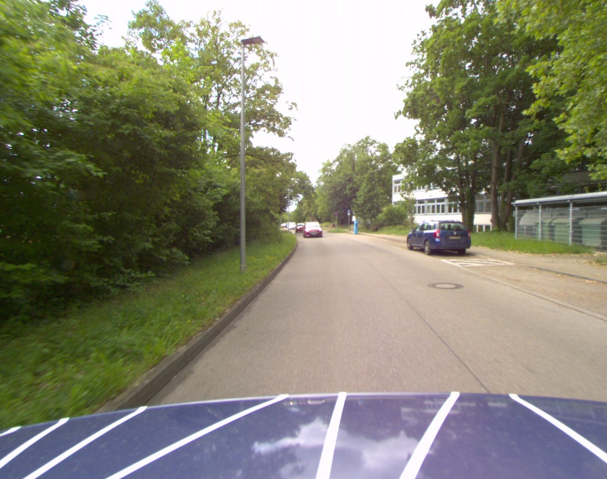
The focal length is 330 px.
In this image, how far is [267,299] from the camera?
760 cm

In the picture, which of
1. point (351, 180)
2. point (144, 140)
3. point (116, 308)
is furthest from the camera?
point (351, 180)

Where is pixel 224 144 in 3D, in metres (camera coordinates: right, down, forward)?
(-1.76, -2.19, 7.86)

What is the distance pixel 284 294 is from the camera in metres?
7.93

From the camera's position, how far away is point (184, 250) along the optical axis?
1176 cm

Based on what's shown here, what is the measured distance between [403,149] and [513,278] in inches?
762

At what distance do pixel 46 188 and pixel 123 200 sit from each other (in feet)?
7.88

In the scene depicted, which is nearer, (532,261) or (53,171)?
(53,171)

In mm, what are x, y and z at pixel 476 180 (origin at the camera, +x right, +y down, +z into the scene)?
(16806, -5705, 30086)

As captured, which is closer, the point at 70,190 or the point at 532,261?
the point at 70,190

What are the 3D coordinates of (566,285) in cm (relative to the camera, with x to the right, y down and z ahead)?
(653, 114, 753)

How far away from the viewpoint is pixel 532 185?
66.8 ft

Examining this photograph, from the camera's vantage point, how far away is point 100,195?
6263 mm

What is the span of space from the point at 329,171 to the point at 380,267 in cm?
6739

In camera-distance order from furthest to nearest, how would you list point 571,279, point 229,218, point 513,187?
1. point 513,187
2. point 229,218
3. point 571,279

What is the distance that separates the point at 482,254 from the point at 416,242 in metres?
3.05

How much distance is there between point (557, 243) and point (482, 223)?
90.1 feet

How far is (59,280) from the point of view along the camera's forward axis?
243 inches

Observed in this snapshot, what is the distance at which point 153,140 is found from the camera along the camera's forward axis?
17.9ft

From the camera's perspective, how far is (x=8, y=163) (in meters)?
3.88

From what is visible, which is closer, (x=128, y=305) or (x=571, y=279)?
(x=128, y=305)

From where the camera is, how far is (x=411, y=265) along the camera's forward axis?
39.9 feet

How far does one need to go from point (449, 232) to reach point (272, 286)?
9752 millimetres
